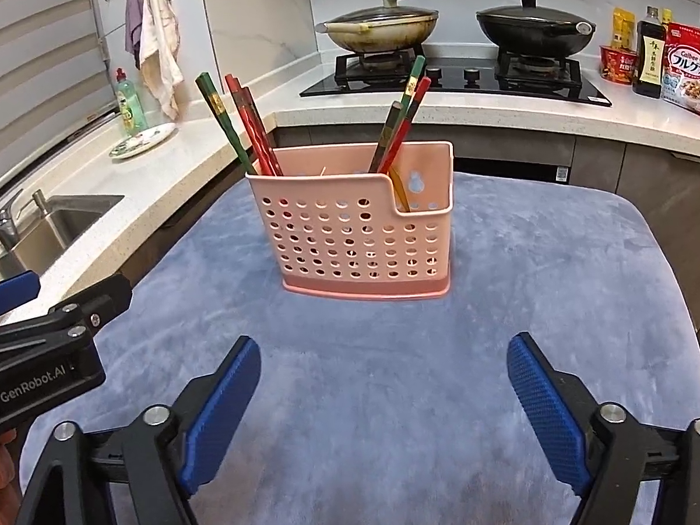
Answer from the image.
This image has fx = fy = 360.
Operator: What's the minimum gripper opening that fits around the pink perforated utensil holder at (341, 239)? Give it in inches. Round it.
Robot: 7 inches
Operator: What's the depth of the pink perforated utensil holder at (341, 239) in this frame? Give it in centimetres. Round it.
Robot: 33 centimetres
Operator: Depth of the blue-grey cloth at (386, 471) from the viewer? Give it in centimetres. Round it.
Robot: 23 centimetres
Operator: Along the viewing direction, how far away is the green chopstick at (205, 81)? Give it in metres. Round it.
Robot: 0.25 metres
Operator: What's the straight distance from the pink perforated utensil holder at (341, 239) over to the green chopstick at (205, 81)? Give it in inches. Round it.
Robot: 7 inches
